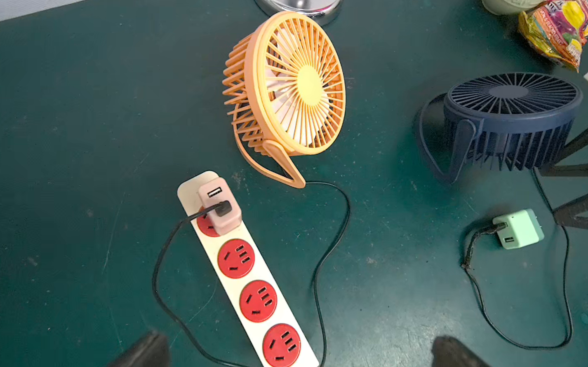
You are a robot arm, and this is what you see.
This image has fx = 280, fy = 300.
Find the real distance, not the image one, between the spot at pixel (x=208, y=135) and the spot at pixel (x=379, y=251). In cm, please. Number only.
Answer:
24.4
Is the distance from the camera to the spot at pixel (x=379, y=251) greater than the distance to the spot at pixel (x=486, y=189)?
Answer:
No
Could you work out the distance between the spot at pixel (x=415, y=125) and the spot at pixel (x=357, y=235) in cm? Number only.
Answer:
17.6
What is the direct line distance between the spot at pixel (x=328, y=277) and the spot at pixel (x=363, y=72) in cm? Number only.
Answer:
27.3
